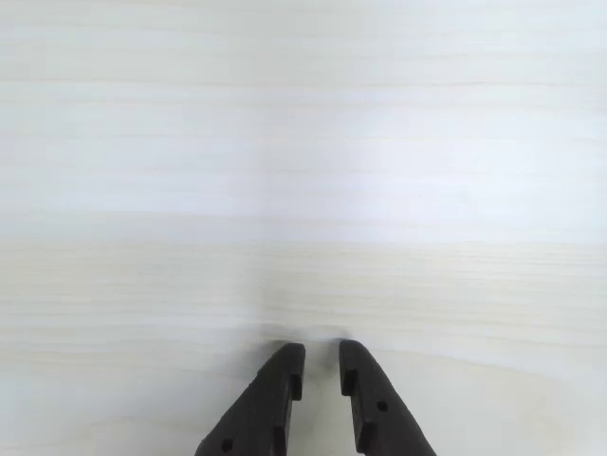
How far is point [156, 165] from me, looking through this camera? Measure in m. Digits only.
0.124

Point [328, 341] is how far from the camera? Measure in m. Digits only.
0.121

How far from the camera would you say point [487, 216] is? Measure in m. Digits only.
0.118

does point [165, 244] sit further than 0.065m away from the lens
Yes

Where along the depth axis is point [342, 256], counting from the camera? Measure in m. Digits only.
0.121

